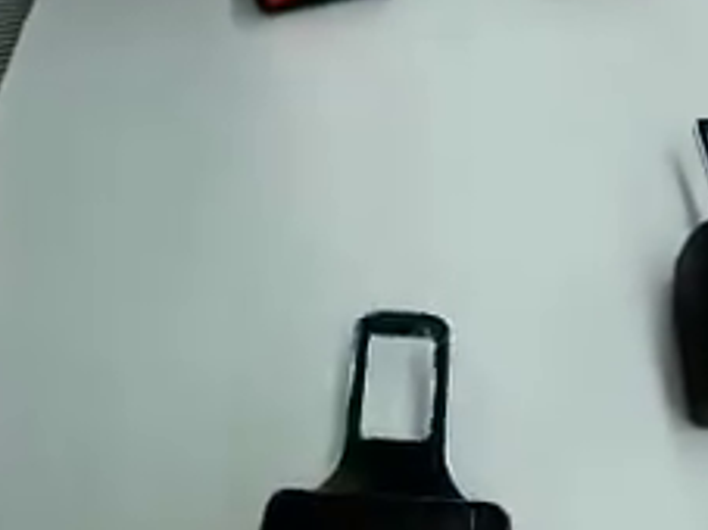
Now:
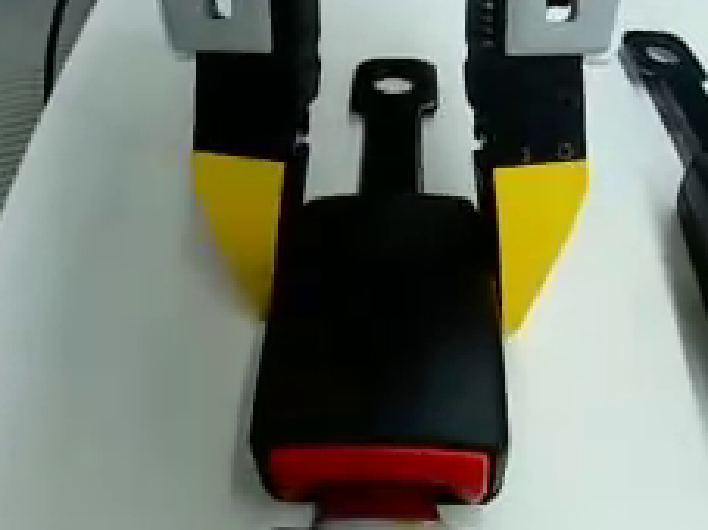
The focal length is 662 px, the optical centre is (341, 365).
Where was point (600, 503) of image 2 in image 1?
[448, 7]
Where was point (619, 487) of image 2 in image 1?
[460, 1]
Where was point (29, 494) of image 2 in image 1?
[81, 61]
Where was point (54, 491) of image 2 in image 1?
[99, 55]
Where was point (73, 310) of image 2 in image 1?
out of view
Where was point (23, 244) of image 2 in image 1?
out of view
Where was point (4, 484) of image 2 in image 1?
[63, 62]
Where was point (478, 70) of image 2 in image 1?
out of view
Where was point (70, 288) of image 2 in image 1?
out of view
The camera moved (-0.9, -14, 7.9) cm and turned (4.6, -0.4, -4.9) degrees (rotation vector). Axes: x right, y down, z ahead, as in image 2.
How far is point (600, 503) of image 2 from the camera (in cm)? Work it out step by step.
Match in image 1: (448, 7)
Lens distortion: too large to triangulate
Estimated depth ≈ 14.3 cm
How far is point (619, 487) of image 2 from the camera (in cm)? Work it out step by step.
Match in image 1: (460, 1)
Lens distortion: too large to triangulate
Estimated depth ≈ 14.4 cm
